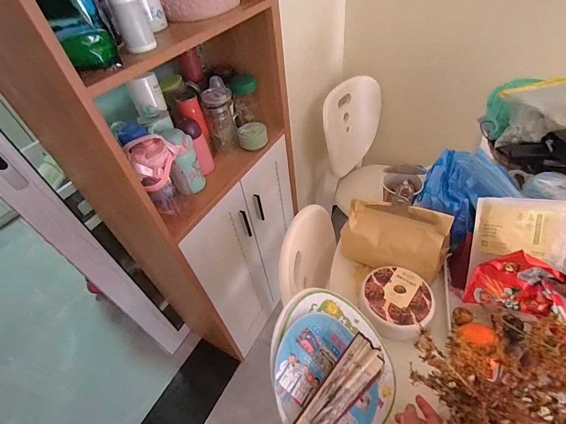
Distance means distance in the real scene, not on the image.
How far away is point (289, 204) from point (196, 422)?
88.9 cm

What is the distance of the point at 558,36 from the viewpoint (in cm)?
121.9

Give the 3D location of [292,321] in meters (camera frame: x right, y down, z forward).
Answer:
(0.015, 0.167, 0.451)

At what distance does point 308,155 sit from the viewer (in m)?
1.253

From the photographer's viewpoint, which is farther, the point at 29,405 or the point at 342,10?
the point at 29,405

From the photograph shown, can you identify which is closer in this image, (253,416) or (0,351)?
(253,416)

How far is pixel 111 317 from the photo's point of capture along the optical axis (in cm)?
142.7

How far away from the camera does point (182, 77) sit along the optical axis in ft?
2.712

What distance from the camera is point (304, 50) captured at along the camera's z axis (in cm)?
99.6

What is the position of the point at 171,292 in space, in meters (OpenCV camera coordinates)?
(-0.418, 0.300, 1.113)

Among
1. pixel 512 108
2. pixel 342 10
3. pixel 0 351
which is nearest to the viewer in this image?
pixel 512 108

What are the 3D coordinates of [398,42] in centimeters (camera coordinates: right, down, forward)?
(52.7, -77.8, 135.8)

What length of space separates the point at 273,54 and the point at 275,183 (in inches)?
15.99

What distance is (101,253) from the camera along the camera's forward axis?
0.932 meters

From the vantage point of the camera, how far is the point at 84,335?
1.388 m

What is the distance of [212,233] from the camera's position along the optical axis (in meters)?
0.823

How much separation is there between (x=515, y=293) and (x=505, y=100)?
1.631 ft

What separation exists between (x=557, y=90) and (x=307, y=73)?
27.39 inches

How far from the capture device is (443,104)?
1443 millimetres

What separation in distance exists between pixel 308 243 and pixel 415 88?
45.54 inches

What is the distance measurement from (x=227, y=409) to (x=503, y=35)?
1897mm

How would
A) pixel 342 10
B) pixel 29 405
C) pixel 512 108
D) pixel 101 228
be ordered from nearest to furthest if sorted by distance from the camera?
pixel 512 108, pixel 101 228, pixel 342 10, pixel 29 405

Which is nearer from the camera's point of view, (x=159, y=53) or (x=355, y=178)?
(x=159, y=53)
